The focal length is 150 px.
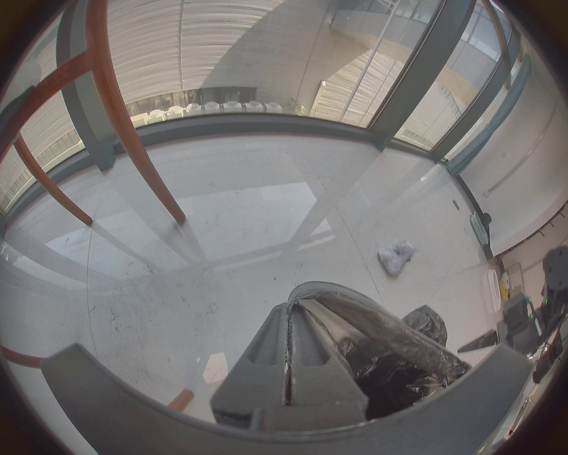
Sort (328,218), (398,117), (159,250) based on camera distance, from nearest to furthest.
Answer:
1. (159,250)
2. (328,218)
3. (398,117)

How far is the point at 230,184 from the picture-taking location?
447mm

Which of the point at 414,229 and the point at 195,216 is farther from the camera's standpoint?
the point at 414,229

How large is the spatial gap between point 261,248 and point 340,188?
0.384 metres

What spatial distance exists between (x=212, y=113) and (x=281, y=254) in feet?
2.110

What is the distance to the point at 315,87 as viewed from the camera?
560 mm

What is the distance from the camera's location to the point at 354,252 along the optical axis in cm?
44.4

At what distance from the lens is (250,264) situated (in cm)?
36.3

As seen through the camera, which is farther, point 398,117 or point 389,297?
point 398,117

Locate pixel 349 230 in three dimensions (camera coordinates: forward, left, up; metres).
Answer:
(0.479, -0.217, -0.008)

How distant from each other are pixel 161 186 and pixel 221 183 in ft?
0.716

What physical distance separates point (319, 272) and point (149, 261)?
43.3 centimetres

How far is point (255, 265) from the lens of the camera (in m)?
0.365

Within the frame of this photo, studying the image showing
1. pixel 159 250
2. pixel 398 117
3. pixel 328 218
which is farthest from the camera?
pixel 398 117

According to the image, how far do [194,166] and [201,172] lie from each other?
0.047 metres

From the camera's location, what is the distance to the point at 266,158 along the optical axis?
21.28 inches

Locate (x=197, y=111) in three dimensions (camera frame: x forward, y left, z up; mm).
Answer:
(490, 355, 482)

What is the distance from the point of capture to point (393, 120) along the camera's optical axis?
68.6 centimetres

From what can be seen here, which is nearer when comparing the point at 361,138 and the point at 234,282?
the point at 234,282

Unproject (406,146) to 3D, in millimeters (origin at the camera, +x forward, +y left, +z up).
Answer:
(1023, -1086, 715)

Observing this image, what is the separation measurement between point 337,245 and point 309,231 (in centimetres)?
9.3

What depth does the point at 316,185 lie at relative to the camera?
53.7 centimetres

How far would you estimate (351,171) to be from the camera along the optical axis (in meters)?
0.640
